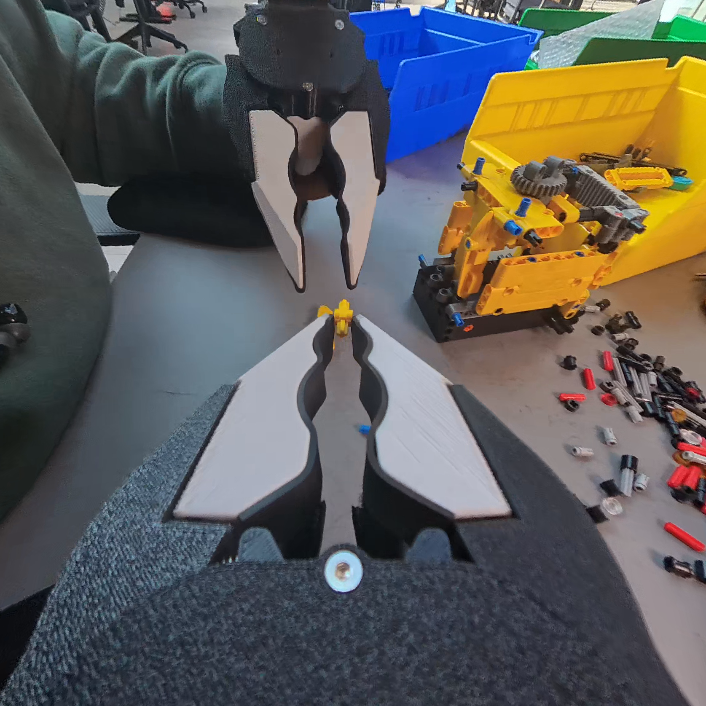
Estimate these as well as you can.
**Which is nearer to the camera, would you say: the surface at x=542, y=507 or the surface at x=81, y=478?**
the surface at x=542, y=507

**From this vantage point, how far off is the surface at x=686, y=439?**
roughly 20.7 cm

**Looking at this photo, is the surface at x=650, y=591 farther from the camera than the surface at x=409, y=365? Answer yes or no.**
yes

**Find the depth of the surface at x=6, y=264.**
roughly 17.6 cm

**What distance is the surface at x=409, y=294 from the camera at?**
roughly 27.9 cm

